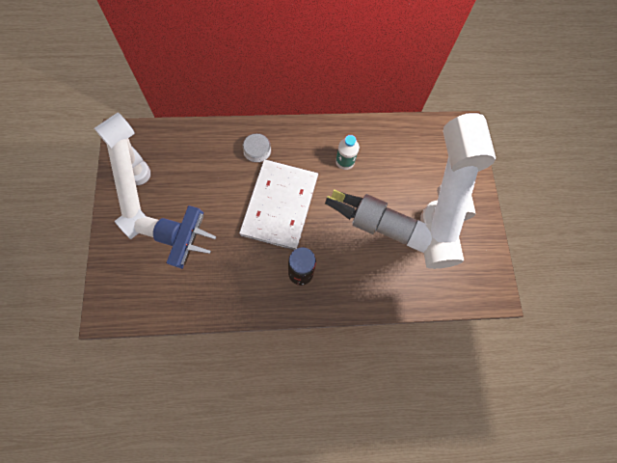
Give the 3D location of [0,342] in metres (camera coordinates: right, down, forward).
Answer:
(-1.252, 0.453, 1.799)

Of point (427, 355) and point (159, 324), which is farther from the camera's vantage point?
point (427, 355)

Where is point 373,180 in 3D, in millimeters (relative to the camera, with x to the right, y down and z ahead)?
(199, -155, 1355)

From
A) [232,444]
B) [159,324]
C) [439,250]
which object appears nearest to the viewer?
[439,250]

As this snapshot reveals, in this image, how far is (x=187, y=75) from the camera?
1752 millimetres

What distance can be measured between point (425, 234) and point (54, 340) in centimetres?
159.9

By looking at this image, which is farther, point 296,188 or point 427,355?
point 427,355

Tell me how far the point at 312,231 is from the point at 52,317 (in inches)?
49.66

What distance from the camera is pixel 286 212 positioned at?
4.224 feet

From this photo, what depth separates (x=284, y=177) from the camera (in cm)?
132.5

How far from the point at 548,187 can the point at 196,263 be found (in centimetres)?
176.1

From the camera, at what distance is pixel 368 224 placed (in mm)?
1015

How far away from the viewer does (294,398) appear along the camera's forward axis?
1.781 meters

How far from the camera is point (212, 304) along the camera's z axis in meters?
1.209

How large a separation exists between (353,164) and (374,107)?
782 mm

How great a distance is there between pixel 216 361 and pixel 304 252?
0.921 metres

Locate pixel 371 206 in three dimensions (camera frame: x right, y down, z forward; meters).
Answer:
(0.144, -0.056, 1.011)

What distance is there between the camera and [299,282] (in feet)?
3.920

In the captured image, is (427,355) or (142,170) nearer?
(142,170)

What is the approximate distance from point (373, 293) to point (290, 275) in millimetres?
243

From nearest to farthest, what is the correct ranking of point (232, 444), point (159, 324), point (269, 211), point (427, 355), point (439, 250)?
point (439, 250) < point (159, 324) < point (269, 211) < point (232, 444) < point (427, 355)

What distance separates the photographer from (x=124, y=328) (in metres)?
1.177

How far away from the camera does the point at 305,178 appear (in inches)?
52.20
